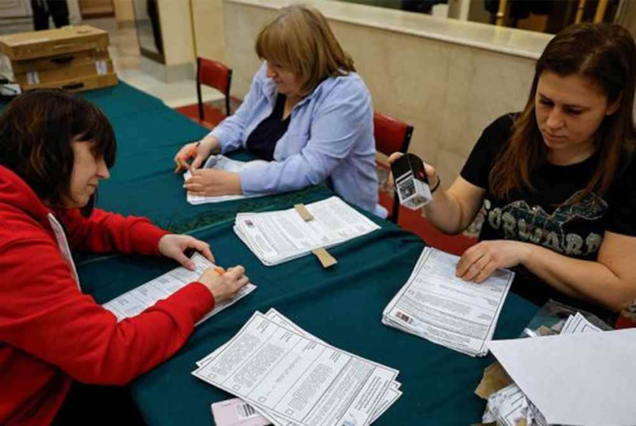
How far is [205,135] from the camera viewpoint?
79.2 inches

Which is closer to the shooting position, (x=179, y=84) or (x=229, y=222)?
(x=229, y=222)

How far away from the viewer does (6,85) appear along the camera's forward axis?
237 centimetres

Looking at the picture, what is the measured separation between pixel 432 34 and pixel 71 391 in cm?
256

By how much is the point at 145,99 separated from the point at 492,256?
78.8 inches

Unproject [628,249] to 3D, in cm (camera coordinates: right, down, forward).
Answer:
(69, 8, 107)

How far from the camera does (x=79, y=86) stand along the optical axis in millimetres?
2658

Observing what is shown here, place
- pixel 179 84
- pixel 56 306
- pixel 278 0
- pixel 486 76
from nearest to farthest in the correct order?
pixel 56 306, pixel 486 76, pixel 278 0, pixel 179 84

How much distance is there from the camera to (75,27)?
293 cm

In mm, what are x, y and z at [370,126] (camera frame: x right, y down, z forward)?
(184, -305, 1688)

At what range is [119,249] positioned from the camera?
3.96 feet

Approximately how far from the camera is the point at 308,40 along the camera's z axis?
5.11 ft

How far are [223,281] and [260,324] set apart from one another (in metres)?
0.13

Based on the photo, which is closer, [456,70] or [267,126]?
[267,126]

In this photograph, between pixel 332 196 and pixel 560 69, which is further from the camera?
pixel 332 196

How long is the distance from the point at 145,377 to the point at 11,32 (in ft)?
25.3

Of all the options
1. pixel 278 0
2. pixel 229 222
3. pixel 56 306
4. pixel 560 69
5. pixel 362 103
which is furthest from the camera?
pixel 278 0

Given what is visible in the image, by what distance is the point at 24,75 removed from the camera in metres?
2.57

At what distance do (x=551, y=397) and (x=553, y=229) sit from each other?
58 centimetres

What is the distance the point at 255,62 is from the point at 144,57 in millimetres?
2049

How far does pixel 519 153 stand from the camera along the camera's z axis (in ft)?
4.05

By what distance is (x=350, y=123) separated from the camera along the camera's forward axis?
161 centimetres

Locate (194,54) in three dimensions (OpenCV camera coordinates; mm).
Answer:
(-1352, -1737, 5289)
